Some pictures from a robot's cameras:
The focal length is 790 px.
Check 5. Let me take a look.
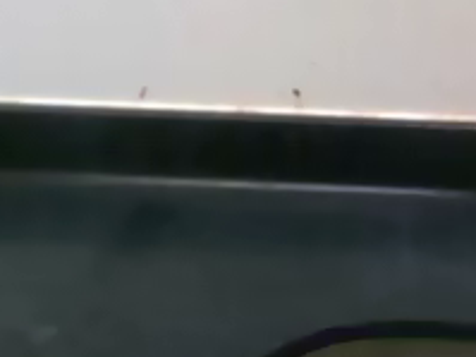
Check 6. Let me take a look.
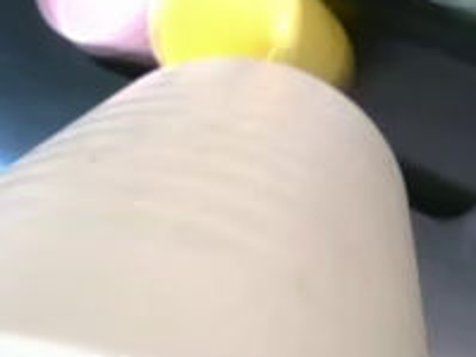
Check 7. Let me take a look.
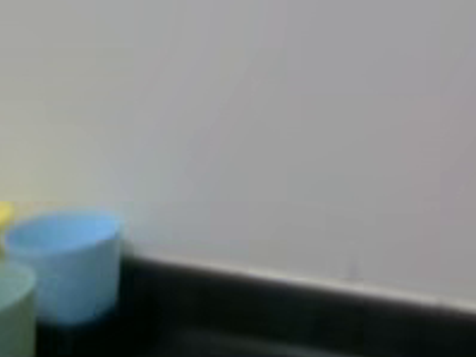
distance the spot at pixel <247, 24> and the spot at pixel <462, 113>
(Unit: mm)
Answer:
153
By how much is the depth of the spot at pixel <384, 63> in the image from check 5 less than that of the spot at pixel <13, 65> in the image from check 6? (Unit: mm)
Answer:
103
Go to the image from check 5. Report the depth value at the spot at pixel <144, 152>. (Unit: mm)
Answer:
534
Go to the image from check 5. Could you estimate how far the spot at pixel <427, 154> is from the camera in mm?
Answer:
483
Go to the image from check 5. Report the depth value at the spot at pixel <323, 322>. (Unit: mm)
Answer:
391
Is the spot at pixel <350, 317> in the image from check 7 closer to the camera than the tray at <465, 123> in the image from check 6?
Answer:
no
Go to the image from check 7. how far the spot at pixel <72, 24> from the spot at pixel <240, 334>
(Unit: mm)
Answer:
247
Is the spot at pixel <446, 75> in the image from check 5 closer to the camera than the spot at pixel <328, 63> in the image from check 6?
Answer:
no
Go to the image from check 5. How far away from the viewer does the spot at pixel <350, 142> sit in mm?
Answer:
494
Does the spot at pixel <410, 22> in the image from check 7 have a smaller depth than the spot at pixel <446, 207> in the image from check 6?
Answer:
no
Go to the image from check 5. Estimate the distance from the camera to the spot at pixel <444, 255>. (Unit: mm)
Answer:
428
